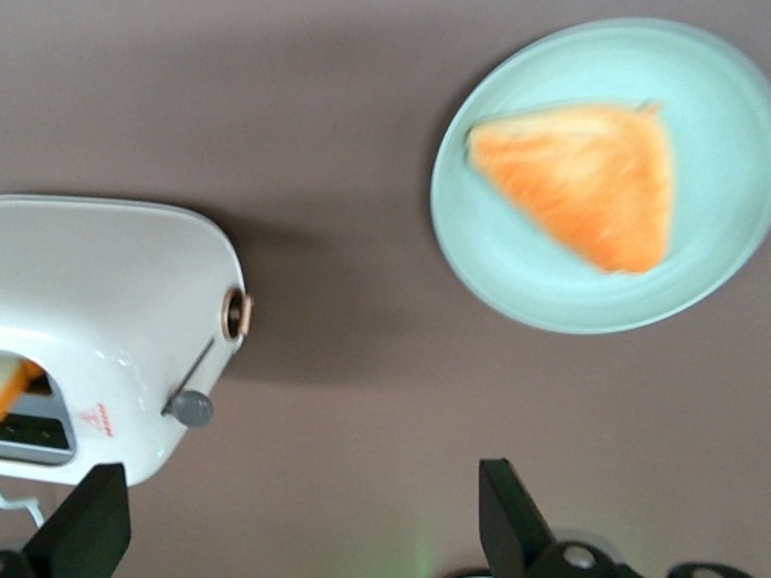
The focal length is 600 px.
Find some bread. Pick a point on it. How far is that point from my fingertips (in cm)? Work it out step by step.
Where the fingertips would meet: pixel (309, 456), depth ≈ 15.5 cm
Bread: pixel (584, 169), depth ≈ 33.4 cm
Ahead = object depth - fingertip depth = 33.4 - 15.5 = 17.9 cm
Right of the fingertips ≈ 14.4 cm
Down from the fingertips ≈ -10.0 cm
Distance = sqrt(ahead^2 + right^2 + down^2) = sqrt(17.9^2 + 14.4^2 + (-10.0)^2) = 25.1 cm
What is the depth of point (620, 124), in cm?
33.8
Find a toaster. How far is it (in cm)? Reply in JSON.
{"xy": [121, 295], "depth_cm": 33.9}
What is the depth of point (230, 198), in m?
0.436
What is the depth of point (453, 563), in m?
0.569
